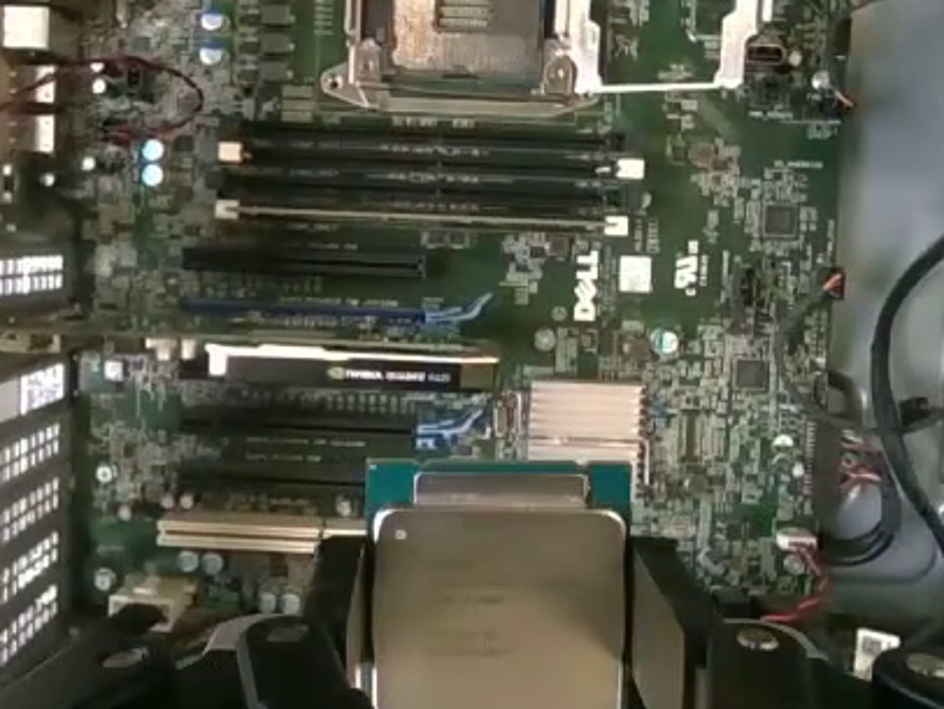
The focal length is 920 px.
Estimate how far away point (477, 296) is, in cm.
34.7
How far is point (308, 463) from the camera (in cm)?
35.0
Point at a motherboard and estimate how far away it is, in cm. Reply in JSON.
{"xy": [449, 156], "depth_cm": 34.2}
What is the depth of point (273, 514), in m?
0.348
